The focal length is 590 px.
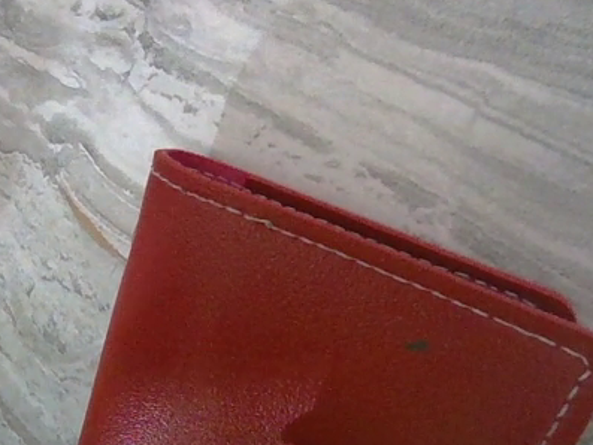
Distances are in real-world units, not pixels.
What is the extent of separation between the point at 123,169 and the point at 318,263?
53mm

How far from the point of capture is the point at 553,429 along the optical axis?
79mm

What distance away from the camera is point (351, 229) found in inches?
3.78

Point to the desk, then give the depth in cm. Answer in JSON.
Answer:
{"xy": [444, 88], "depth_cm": 9.4}

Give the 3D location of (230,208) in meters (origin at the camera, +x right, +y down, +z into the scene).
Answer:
(-0.010, -0.002, 0.090)

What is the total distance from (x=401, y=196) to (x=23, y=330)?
3.71 inches

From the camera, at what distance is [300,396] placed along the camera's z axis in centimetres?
8.9

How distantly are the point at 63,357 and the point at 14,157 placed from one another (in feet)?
0.154

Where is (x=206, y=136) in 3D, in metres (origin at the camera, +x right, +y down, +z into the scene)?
(-0.017, -0.016, 0.110)

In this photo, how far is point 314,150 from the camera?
0.103 m

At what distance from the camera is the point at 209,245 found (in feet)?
0.301

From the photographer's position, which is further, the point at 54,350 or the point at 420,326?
the point at 54,350

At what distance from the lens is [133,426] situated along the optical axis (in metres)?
0.102

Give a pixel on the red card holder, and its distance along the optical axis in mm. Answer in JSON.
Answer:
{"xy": [339, 342], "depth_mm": 86}

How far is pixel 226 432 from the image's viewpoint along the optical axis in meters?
0.095

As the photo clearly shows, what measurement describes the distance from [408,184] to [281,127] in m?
0.024

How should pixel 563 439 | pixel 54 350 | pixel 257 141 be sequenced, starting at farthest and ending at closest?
pixel 54 350 > pixel 257 141 > pixel 563 439

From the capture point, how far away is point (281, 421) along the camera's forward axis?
91mm
